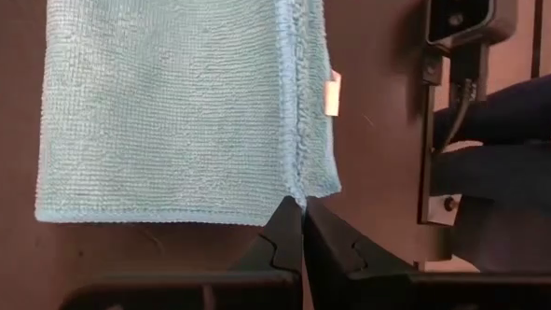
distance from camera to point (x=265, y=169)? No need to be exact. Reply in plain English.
Point (x=265, y=169) sits about 13 centimeters away.
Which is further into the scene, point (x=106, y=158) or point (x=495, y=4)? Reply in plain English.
Point (x=495, y=4).
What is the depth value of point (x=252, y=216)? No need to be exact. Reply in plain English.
Point (x=252, y=216) sits about 13 centimeters away.
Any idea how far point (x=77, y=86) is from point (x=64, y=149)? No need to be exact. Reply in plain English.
Close to 3 centimeters.
